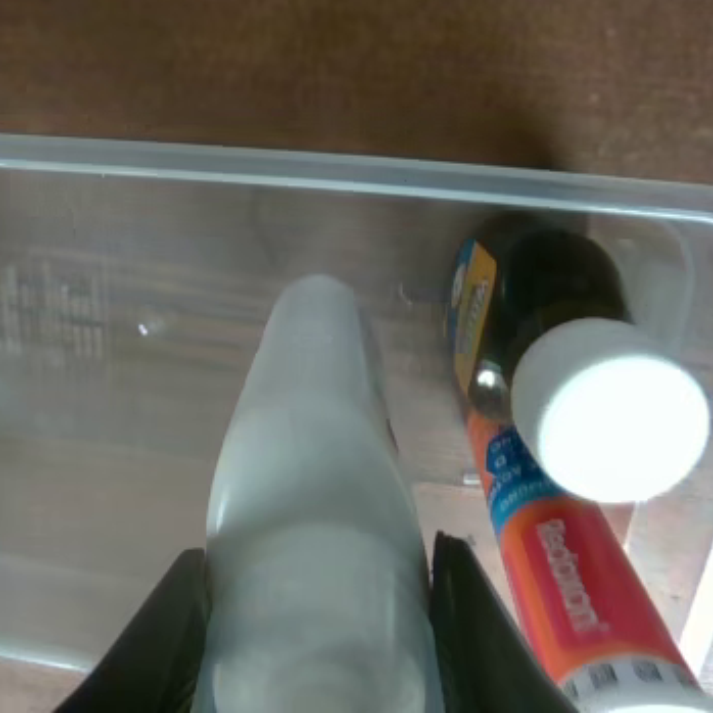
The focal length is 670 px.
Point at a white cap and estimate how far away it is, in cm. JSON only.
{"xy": [607, 403], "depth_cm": 11.2}
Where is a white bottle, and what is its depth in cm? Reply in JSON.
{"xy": [317, 632], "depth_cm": 7.5}
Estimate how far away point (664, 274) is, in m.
0.214
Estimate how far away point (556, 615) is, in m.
0.132
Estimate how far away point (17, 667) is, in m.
0.318
